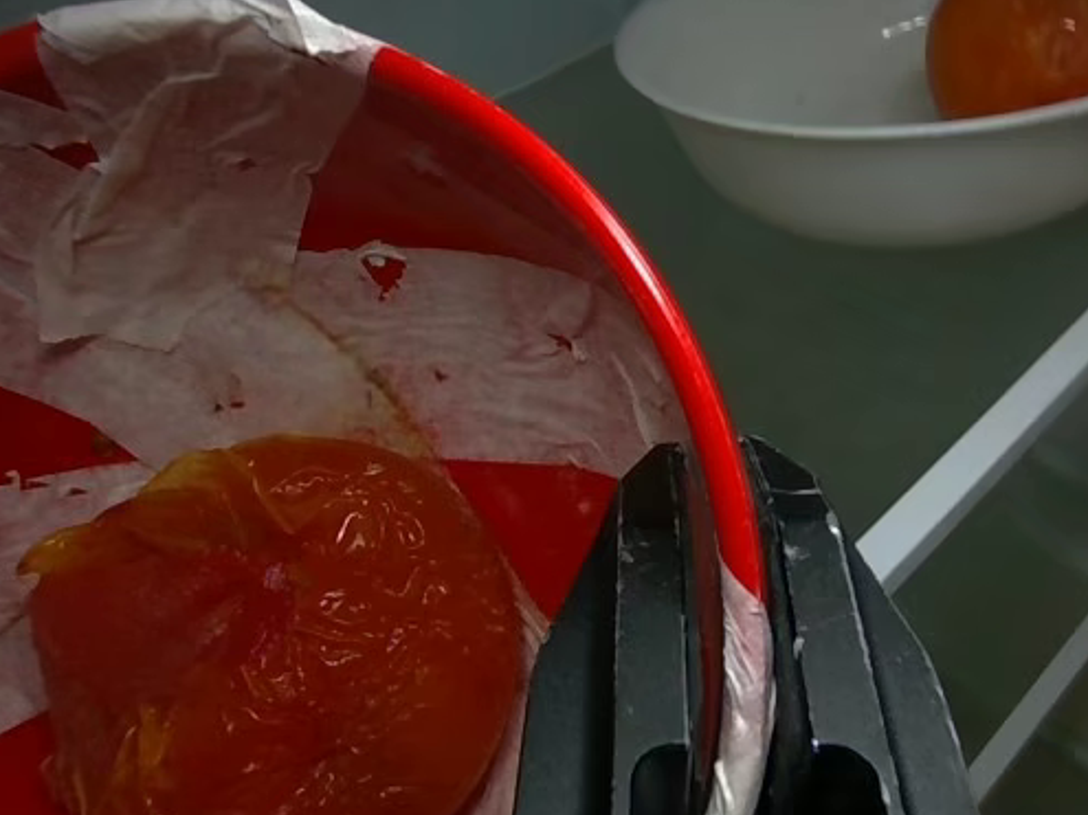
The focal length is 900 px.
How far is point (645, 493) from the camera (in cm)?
8.4
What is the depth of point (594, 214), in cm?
8.0
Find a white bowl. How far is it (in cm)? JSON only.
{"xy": [862, 179], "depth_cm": 21.7}
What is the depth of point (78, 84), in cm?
9.3
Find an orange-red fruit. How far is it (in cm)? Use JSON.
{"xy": [269, 662], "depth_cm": 11.4}
